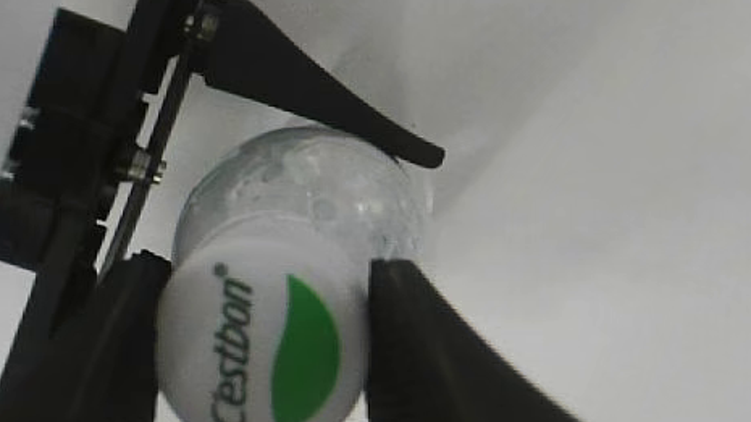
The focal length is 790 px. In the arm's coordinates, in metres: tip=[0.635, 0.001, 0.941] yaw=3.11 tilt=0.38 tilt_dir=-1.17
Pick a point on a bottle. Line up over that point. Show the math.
Bottle: pixel (285, 228)
Going straight down, the gripper lands at: (264, 322)
Gap right in the picture ≈ 0.003 m
Gap up in the picture ≈ 0.013 m
Picture right, in the arm's axes = (cos(yaw), sin(yaw)) = (cos(3.11), sin(3.11)) = (-1.000, 0.032)
Picture up, in the arm's axes = (-sin(yaw), cos(yaw)) = (-0.032, -1.000)
Move = gap right × picture right + gap up × picture up = 0.003 × (-1.000, 0.032) + 0.013 × (-0.032, -1.000) = (-0.003, -0.013) m
Goal = tip + move = (0.635, 0.001) + (-0.003, -0.013) = (0.632, -0.012) m
Distance to move = √((-0.003)² + (-0.013)²) = 0.013 m
Lined up before moving (within 0.02 m)? 0.013 < 0.02, so yes
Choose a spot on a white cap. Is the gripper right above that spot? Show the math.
White cap: pixel (262, 317)
Going straight down, the gripper lands at: (264, 322)
Gap right in the picture ≈ 0.000 m
Gap up in the picture ≈ 0.001 m
Picture right, in the arm's axes = (cos(yaw), sin(yaw)) = (cos(3.11), sin(3.11)) = (-1.000, 0.032)
Picture up, in the arm's axes = (-sin(yaw), cos(yaw)) = (-0.032, -1.000)
Move = gap right × picture right + gap up × picture up = 0.000 × (-1.000, 0.032) + 0.001 × (-0.032, -1.000) = (0.000, -0.001) m
Goal = tip + move = (0.635, 0.001) + (0.000, -0.001) = (0.635, 0.000) m
Distance to move = √(0.000² + (-0.001)²) = 0.001 m
Lined up (within 0.02 m)? 0.001 < 0.02, so yes
